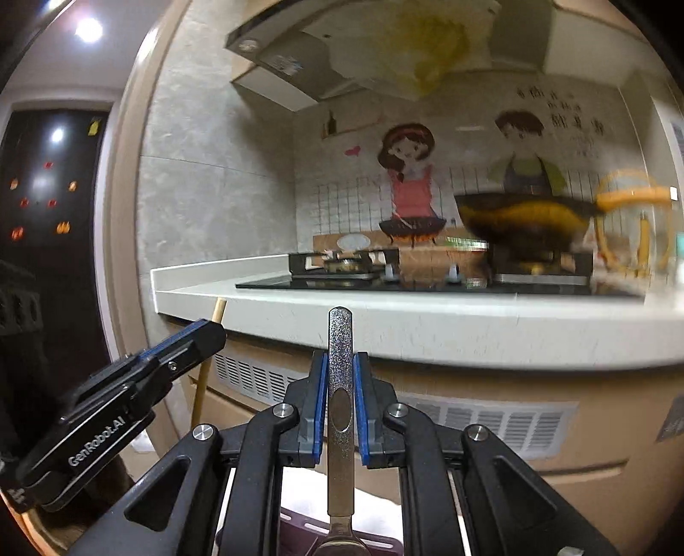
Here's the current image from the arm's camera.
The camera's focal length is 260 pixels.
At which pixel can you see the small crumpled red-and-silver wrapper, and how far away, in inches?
Not in the image.

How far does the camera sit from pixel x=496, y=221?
15.3 inches.

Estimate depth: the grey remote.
Not in the image.

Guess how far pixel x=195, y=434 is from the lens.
2.4 inches.

